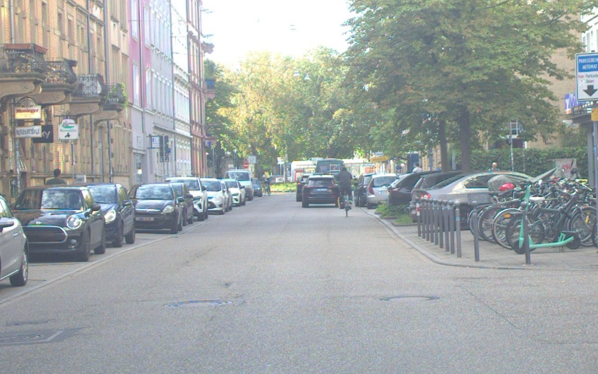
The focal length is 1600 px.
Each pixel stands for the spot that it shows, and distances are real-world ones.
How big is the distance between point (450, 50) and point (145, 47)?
36.9 metres

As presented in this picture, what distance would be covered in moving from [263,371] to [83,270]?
50.9 feet

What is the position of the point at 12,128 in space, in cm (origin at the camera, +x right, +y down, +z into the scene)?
(-814, -166, 4557)

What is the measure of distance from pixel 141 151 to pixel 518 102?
3425 centimetres

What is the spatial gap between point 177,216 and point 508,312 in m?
30.5

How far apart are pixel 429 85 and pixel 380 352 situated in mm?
31888

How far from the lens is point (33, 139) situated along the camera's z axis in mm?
47787

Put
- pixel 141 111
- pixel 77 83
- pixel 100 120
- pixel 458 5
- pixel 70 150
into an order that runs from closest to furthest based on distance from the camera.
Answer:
pixel 458 5, pixel 77 83, pixel 70 150, pixel 100 120, pixel 141 111

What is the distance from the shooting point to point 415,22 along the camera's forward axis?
47.6 m

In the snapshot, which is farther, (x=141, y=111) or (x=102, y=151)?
(x=141, y=111)

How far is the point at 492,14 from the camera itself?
45.2 m

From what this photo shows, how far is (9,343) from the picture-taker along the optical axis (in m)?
15.7

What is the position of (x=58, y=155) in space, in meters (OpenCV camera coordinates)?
(-7.92, -1.03, 52.74)

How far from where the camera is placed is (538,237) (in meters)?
26.5

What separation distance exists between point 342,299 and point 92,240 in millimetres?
12253

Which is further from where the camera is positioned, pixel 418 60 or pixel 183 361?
pixel 418 60

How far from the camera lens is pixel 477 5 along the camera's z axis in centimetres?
4571

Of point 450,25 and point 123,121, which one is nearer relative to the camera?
point 450,25

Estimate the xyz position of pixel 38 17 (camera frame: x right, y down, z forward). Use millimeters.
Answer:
(-8185, -5307, 50353)

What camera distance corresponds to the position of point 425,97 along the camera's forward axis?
44.4m

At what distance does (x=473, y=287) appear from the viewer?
20.3 m

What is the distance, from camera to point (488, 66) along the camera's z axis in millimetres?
43685

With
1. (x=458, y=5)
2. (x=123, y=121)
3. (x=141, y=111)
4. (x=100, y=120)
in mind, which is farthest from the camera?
(x=141, y=111)
